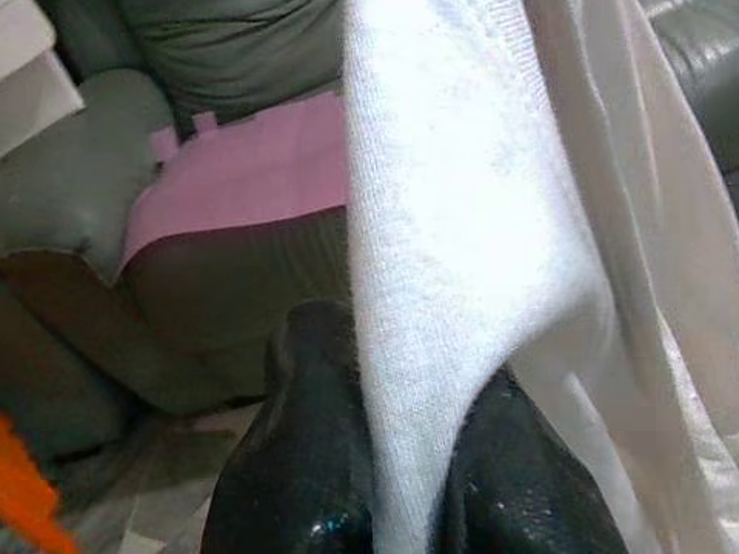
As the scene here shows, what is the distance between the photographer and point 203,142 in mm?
1056

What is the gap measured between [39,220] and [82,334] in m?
0.193

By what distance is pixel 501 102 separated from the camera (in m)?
0.083

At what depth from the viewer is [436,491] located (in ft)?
0.198

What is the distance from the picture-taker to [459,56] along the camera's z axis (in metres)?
0.079

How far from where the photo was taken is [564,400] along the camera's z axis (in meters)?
0.111

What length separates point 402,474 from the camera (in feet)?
0.196

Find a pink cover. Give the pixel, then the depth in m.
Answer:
(244, 185), 0.898 m

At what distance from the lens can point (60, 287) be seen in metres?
0.859

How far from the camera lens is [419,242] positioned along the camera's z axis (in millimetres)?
66

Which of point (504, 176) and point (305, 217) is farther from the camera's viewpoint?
point (305, 217)

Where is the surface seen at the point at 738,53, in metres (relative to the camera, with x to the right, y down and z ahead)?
(0.491, -0.299, 0.870)

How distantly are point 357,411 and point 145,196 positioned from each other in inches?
37.96

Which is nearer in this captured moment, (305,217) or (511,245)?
(511,245)

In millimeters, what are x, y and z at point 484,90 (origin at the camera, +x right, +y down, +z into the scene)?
(14, -24, 81)

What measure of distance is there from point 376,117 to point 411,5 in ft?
0.057

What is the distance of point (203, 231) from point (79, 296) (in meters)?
0.220

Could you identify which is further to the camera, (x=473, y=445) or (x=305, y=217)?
(x=305, y=217)
